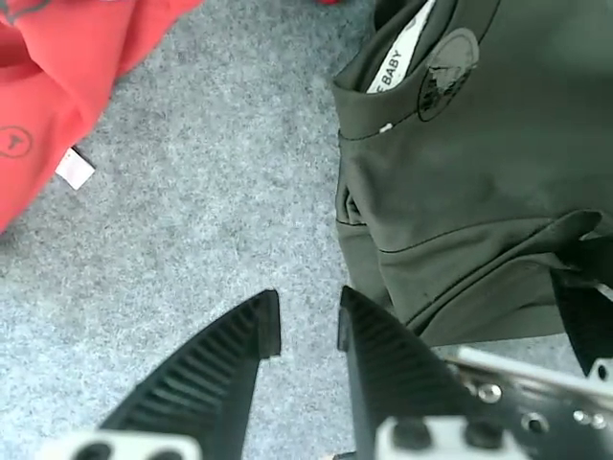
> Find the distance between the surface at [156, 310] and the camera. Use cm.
around 22.5 cm
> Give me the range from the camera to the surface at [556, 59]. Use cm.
around 17.0 cm
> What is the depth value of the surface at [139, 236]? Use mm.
around 209 mm
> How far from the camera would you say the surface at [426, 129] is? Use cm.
around 17.4 cm
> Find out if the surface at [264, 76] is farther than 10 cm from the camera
yes
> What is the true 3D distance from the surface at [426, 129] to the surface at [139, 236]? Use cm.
around 14.0 cm
